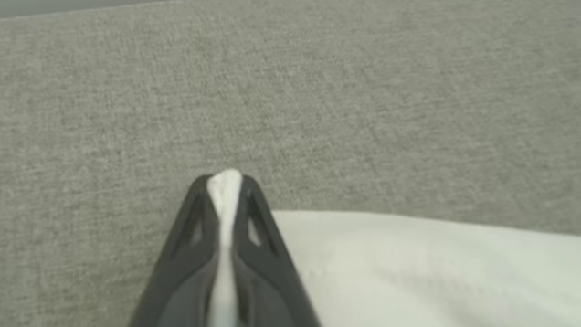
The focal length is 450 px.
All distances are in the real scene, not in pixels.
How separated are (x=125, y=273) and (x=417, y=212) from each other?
0.230 ft

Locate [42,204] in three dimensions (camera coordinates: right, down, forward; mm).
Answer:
(-56, 9, 93)

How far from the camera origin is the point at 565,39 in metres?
0.17

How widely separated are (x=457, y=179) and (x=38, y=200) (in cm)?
10.3

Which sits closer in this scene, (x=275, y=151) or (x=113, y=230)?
(x=113, y=230)

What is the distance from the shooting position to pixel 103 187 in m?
0.10

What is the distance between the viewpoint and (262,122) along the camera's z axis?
0.393ft

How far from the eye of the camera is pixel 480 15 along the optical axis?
16.7 cm

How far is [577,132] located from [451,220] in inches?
2.18

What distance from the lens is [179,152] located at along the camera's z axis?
109mm

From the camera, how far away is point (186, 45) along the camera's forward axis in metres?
0.13

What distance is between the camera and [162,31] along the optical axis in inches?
5.23

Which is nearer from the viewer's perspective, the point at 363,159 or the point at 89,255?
the point at 89,255

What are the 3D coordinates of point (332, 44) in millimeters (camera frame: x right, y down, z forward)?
(13, -37, 143)

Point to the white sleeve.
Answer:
(495, 326)

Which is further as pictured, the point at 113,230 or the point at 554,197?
the point at 554,197

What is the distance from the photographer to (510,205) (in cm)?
12.2

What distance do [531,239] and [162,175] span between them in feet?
0.30
